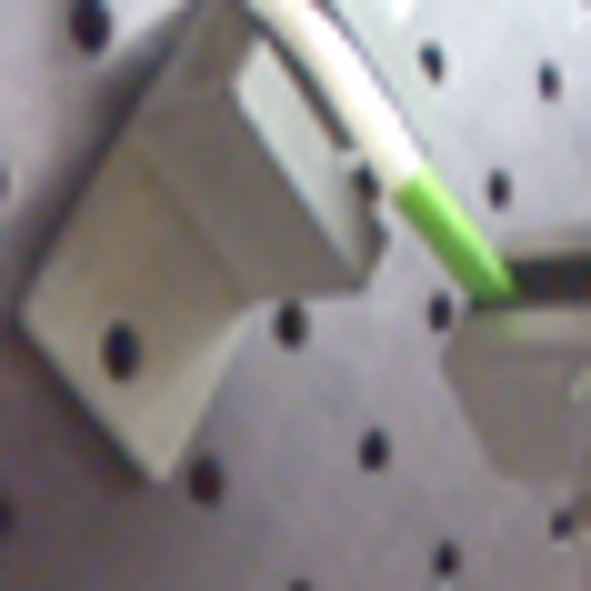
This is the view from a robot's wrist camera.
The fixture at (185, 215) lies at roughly 0.157 m from the camera.
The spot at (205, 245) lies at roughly 0.159 m from the camera.
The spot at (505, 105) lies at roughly 0.206 m from the camera.
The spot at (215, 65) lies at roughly 0.154 m from the camera.
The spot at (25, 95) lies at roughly 0.146 m from the camera.
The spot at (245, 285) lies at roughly 0.161 m from the camera.
